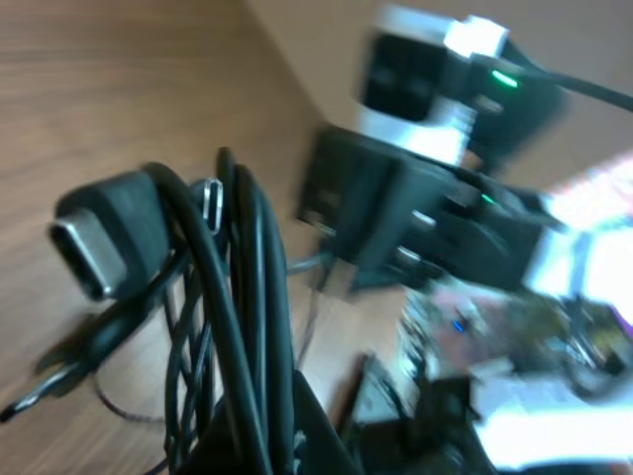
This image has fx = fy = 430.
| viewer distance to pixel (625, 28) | 711 mm |
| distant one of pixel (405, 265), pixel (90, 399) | pixel (90, 399) |
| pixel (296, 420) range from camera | 69 mm |
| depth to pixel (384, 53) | 203 mm |
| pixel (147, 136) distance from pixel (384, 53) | 330 mm |
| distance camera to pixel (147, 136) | 451 mm |
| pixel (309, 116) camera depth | 812 mm |
